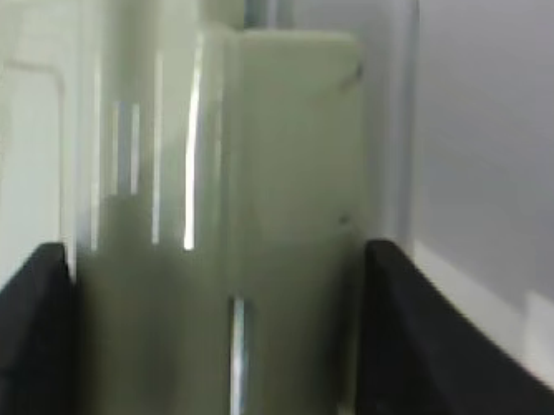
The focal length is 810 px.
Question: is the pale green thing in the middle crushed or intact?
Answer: It looks intact, with no crushing visible.

Question: Is the gap between the camera and the spot at x=186, y=87 smaller than 5 centimeters? True or false?
Answer: False

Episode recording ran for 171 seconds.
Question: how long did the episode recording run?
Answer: 171 seconds

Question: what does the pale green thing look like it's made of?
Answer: It looks like smooth, shiny plastic.

Question: Tell me the distance from the camera to the spot at pixel x=170, y=165.
Answer: 9.7 centimeters

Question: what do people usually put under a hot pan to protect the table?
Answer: A trivet

Question: I need to know which is nearer the camera, the spot at pixel x=415, y=357 or the spot at pixel x=362, y=352.
Answer: The spot at pixel x=415, y=357

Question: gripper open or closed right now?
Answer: Open, fingers apart

